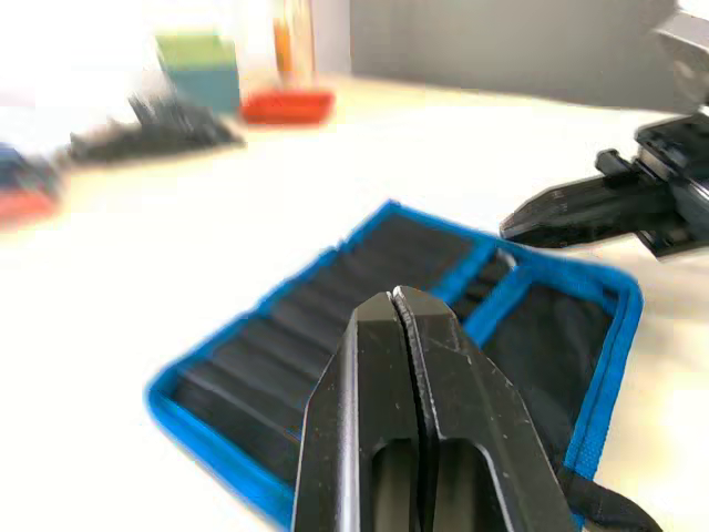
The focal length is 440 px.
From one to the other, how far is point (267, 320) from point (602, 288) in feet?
0.534

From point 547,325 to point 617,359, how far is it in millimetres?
31

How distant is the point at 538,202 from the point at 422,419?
0.178m

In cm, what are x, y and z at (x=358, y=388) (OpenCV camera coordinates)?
(0.1, 1.7, 6.2)

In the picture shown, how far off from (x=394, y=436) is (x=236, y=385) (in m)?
0.119

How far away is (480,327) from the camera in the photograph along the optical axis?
0.631ft

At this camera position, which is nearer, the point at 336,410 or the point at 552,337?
the point at 336,410

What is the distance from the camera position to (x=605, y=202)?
196 millimetres

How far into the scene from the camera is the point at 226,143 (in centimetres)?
43.2

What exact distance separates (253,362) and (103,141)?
0.330 m

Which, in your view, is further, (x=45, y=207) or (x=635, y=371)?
(x=45, y=207)

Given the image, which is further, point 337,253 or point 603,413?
point 337,253

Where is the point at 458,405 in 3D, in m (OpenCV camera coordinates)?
(0.014, 0.019, 0.060)

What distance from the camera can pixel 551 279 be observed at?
221 mm

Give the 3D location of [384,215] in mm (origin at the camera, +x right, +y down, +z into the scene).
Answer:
(19, -31, 268)

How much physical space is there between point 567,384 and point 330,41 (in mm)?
819

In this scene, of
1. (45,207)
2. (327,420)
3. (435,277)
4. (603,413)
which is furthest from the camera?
(45,207)

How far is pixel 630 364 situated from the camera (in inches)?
7.00

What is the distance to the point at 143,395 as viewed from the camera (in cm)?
15.8

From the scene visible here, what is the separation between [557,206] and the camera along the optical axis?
20.4cm

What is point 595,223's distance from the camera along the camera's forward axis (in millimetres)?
199

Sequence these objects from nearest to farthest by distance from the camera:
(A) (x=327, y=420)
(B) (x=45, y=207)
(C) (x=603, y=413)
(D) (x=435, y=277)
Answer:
1. (A) (x=327, y=420)
2. (C) (x=603, y=413)
3. (D) (x=435, y=277)
4. (B) (x=45, y=207)

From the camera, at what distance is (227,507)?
12.7cm
